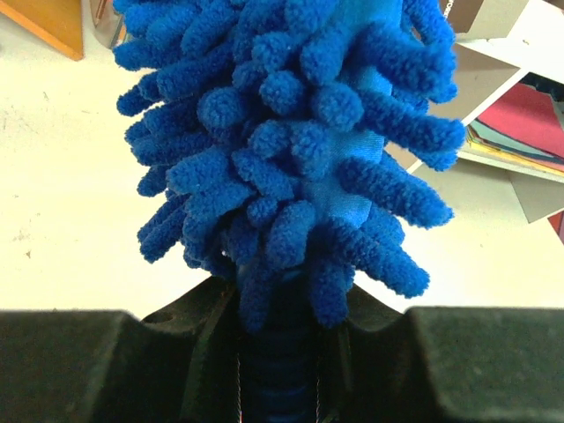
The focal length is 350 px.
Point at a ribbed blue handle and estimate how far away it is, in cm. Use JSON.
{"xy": [280, 388], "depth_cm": 9.3}
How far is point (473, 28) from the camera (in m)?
0.258
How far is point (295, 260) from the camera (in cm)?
7.6
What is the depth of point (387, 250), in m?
0.079
